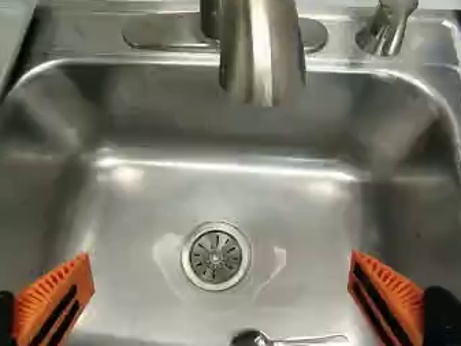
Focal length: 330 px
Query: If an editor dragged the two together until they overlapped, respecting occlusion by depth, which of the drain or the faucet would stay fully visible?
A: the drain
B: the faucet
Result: B
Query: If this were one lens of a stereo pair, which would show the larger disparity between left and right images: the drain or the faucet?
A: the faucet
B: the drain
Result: A
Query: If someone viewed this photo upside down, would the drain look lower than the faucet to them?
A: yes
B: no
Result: B
